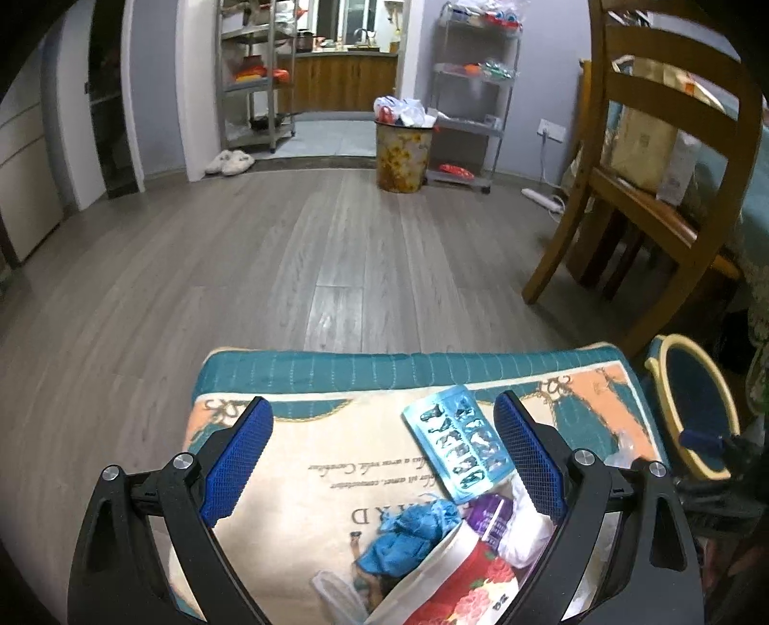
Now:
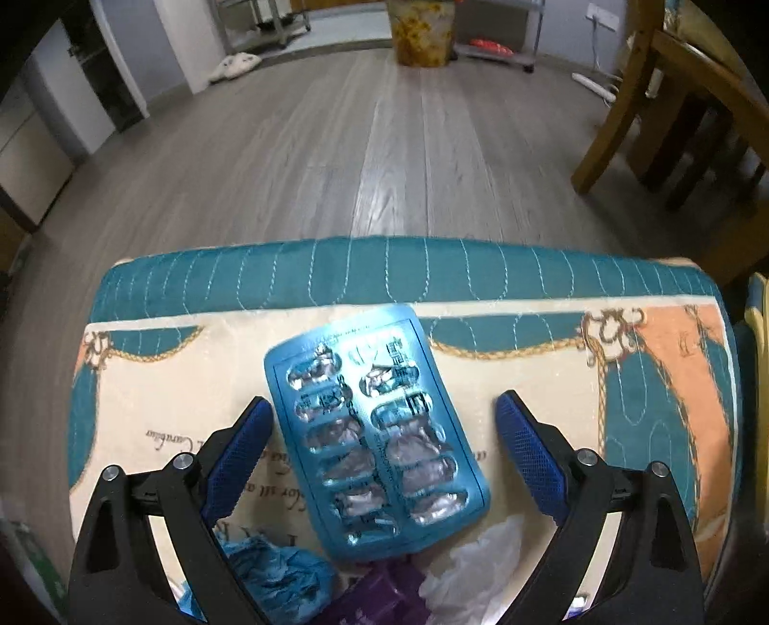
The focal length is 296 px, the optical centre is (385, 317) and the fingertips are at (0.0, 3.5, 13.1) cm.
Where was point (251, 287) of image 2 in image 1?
[383, 378]
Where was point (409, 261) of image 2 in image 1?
[458, 365]
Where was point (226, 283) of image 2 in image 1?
[365, 375]
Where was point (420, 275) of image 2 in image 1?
[465, 371]
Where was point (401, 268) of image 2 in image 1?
[456, 368]
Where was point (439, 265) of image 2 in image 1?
[473, 366]
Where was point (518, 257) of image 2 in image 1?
[505, 360]
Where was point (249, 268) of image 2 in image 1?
[378, 368]
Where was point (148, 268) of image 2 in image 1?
[286, 360]
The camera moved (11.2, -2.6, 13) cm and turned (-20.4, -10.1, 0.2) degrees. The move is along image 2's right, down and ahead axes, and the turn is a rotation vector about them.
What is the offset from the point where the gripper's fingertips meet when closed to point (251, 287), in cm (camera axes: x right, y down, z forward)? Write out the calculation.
Same point in image 1: (383, 378)
Lens distortion: small
Without the rotation = (383, 378) rotated by (20.4, 10.1, -0.2) degrees = (436, 271)
Parallax in x = 436 − 251 = 185 px
Pixels from centre = 436 − 385 = 51 px
Depth = (focal length × move right − pixels from centre × move ahead) ÷ parallax = (296 × 11.2 − 51 × 13) ÷ 185 = (3315.2 − 663) ÷ 185 = 2652.2 ÷ 185 = 14.3 cm
Right of the camera ≈ -7.1 cm
Down from the camera ≈ -1.6 cm
Offset = (right, down, depth) − fingertips = (-7.1, -1.6, 14.3) − (0.0, 3.5, 13.1) = (-7.1, -5.1, 1.2) cm
Would closing now pinch that exact spot? no
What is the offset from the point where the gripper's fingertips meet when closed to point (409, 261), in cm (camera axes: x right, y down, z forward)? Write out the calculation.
Same point in image 1: (458, 365)
Lens distortion: small
Without the rotation = (458, 365) rotated by (20.4, 10.1, -0.2) degrees = (518, 257)
Parallax in x = 518 − 409 = 109 px
Pixels from centre = 518 − 385 = 133 px
Depth = (focal length × move right − pixels from centre × move ahead) ÷ parallax = (296 × 11.2 − 133 × 13) ÷ 109 = (3315.2 − 1729) ÷ 109 = 1586.2 ÷ 109 = 14.6 cm
Right of the camera = (x − centre x) × depth ÷ focal length = (409 − 385) × 14.6 ÷ 296 = 1.2 cm
Down from the camera = (y − centre y) × depth ÷ focal length = (261 − 317) × 14.6 ÷ 296 = -2.8 cm
Offset = (right, down, depth) − fingertips = (1.2, -2.8, 14.6) − (0.0, 3.5, 13.1) = (1.2, -6.3, 1.5) cm
Would closing now pinch that exact spot? no
